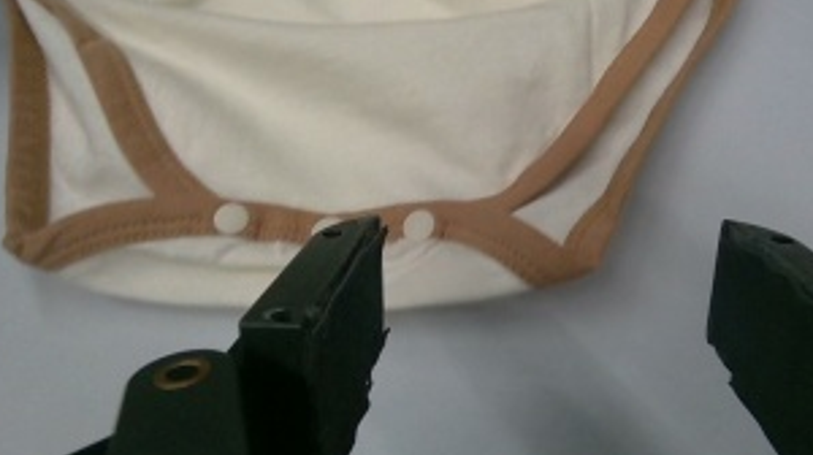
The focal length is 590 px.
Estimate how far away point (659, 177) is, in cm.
16.4
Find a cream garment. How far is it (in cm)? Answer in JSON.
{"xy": [310, 58], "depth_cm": 18.1}
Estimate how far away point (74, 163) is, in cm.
17.4
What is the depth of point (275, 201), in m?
0.165
